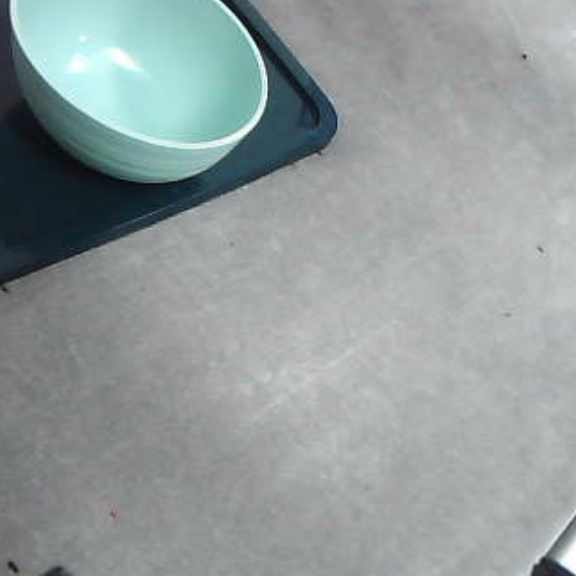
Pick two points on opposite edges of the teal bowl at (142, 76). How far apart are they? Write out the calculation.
True span ≈ 12.0 cm
Edges: (17, 70), (264, 70)
Span in the image = 264 − 17 = 247 px
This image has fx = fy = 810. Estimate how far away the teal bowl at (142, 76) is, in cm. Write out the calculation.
Depth = focal length × true span ÷ span in the image = 810 × 12.0 ÷ 247 = 39.4 cm
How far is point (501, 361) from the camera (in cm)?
47.9
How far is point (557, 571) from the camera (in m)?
0.115
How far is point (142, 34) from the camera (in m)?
0.426
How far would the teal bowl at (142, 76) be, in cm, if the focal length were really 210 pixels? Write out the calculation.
Depth = focal length × true span ÷ span in the image = 210 × 12.0 ÷ 247 = 10.2 cm
